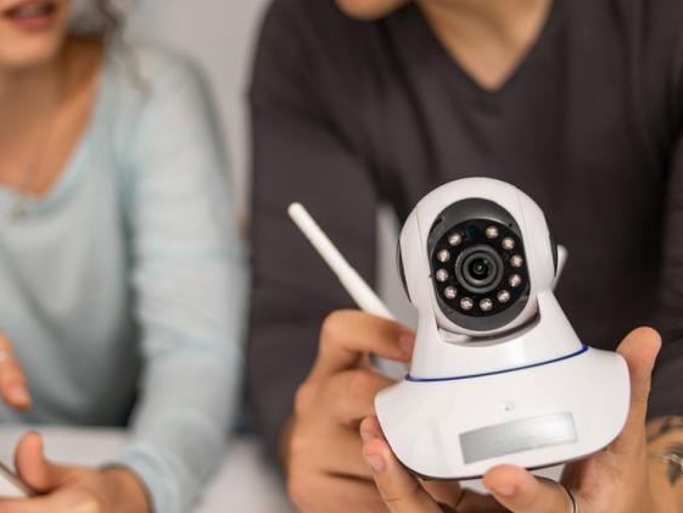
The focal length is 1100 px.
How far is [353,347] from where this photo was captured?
658mm

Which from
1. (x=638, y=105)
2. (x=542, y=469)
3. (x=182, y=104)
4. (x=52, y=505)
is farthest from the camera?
(x=182, y=104)

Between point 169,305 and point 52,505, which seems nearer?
point 52,505

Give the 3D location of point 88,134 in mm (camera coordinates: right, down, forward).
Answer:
(-277, -133, 1194)

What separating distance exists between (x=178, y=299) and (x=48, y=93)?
314mm

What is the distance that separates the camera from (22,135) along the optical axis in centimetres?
122

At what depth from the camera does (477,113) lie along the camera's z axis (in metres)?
0.99

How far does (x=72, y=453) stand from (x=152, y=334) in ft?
0.56

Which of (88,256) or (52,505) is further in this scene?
(88,256)

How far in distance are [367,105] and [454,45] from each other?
10 centimetres

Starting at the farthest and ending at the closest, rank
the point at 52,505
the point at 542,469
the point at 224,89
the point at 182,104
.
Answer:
1. the point at 224,89
2. the point at 182,104
3. the point at 52,505
4. the point at 542,469

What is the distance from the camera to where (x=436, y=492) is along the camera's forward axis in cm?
63

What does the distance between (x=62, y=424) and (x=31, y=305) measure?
152 mm

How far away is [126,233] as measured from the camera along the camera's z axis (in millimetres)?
1247

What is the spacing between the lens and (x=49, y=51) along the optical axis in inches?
43.7

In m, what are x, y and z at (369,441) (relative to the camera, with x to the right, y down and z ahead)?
(0.01, 0.09, 0.56)

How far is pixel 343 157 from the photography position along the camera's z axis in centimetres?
102

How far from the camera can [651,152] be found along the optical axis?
37.0 inches

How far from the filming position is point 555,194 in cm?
99

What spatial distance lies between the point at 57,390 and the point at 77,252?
0.16 meters

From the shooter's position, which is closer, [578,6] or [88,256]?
[578,6]

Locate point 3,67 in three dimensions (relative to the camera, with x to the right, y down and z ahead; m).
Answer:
(-0.37, -0.21, 1.19)

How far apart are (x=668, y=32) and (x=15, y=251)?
2.42ft
